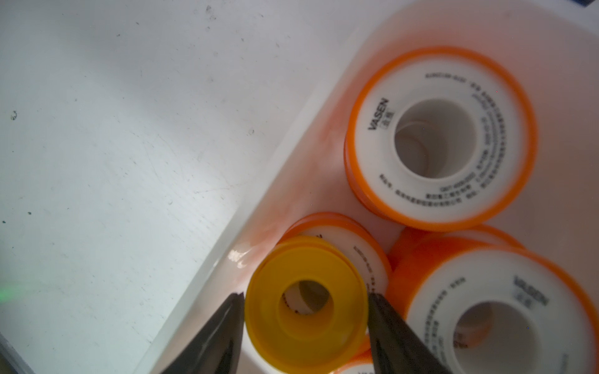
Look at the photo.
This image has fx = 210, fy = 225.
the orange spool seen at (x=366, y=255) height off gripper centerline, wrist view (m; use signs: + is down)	-0.013
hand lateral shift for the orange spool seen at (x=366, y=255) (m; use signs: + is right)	0.031
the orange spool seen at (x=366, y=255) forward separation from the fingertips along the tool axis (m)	0.016
